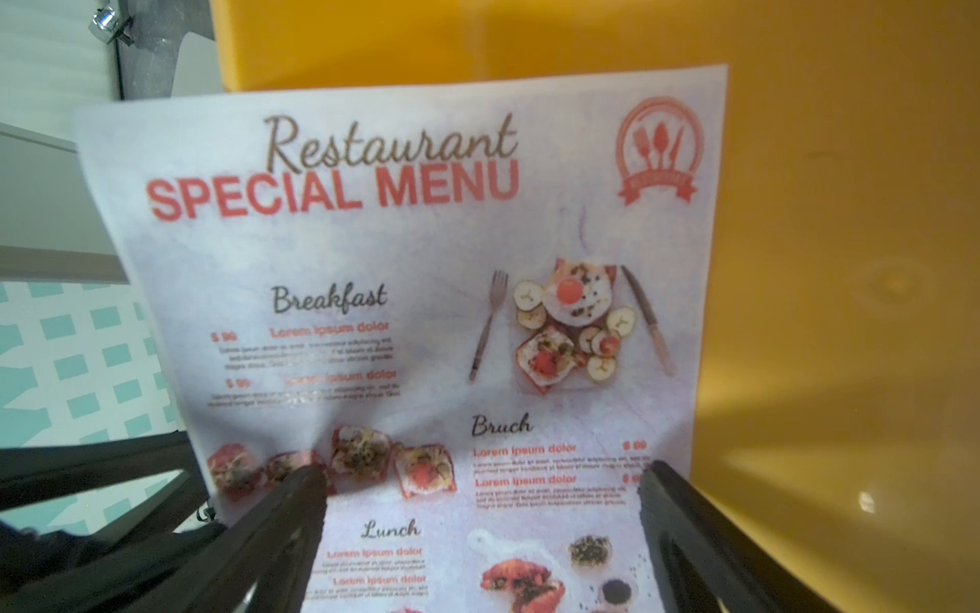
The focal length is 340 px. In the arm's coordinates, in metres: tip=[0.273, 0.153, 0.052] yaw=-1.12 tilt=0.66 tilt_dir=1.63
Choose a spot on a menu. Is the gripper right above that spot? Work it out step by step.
Menu: at (416, 269)
Spot straight below the gripper: (499, 476)
Offset right in the image ≈ -0.018 m
Offset up in the image ≈ 0.057 m
Image right, in the arm's axes = (cos(yaw), sin(yaw)) = (cos(-1.12), sin(-1.12)) = (0.436, -0.900)
Image up, in the arm's axes = (-sin(yaw), cos(yaw)) = (0.900, 0.436)
Move = offset right × image right + offset up × image up = -0.018 × (0.436, -0.900) + 0.057 × (0.900, 0.436) = (0.043, 0.041) m
New position = tip + move = (0.273, 0.153) + (0.043, 0.041) = (0.316, 0.194) m
Length of the move = √(0.043² + 0.041²) = 0.059 m
Lined up (within 0.02 m)? 0.059 ≥ 0.02, so no
